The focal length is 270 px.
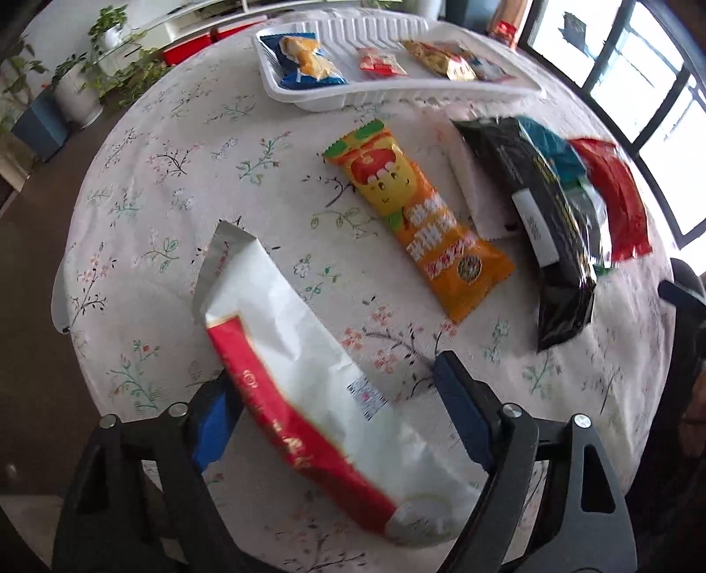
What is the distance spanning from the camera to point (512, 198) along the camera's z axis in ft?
0.42

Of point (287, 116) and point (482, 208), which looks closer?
point (482, 208)

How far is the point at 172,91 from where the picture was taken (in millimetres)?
225

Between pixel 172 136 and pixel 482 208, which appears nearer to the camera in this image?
pixel 482 208

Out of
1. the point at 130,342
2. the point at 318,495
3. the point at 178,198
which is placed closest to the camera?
the point at 318,495

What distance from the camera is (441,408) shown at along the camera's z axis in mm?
119

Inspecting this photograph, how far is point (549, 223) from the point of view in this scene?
117 millimetres

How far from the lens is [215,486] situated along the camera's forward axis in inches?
4.07

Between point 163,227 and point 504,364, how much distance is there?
233 millimetres

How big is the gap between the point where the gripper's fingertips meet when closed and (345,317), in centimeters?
1.9

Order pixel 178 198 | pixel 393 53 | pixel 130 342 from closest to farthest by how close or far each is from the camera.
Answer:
pixel 130 342, pixel 178 198, pixel 393 53

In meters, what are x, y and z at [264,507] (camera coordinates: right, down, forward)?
(-0.041, 0.116, 0.101)

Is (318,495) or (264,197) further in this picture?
(264,197)

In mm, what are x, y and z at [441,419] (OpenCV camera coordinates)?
(48, 68, 117)

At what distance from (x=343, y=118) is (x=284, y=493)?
255 mm

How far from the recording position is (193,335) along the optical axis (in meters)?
0.13

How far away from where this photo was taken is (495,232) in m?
0.15

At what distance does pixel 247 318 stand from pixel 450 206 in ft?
0.46

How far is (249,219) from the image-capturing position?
159mm

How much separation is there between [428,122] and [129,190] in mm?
262

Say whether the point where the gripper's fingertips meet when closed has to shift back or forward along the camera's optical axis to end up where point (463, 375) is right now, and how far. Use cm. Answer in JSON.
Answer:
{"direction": "back", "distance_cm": 4.4}

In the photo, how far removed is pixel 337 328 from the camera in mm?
136

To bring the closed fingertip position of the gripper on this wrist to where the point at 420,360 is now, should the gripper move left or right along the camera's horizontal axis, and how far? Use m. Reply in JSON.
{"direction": "right", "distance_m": 0.038}

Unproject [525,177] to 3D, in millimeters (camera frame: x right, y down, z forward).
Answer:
(105, -62, 124)

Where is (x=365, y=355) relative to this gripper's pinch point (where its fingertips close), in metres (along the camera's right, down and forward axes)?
(0.010, 0.001, 0.000)

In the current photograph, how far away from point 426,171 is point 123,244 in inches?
8.98

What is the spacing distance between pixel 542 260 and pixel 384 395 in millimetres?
112
